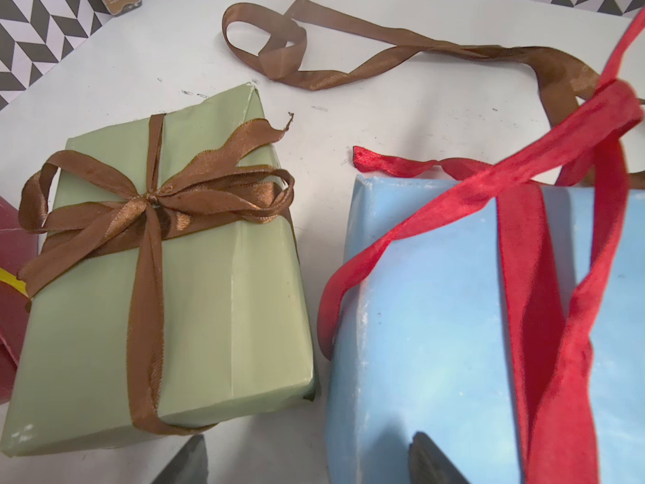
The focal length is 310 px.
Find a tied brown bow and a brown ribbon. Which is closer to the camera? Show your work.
Tied brown bow: at (216, 194), depth: about 14.9 cm
Brown ribbon: at (565, 78), depth: about 26.1 cm
Compare the depths: 14.9 < 26.1
Closer: tied brown bow
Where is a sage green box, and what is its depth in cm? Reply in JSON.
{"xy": [237, 361], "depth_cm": 12.6}
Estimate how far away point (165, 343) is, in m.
0.13
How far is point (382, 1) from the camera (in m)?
0.35
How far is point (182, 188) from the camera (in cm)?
15.8
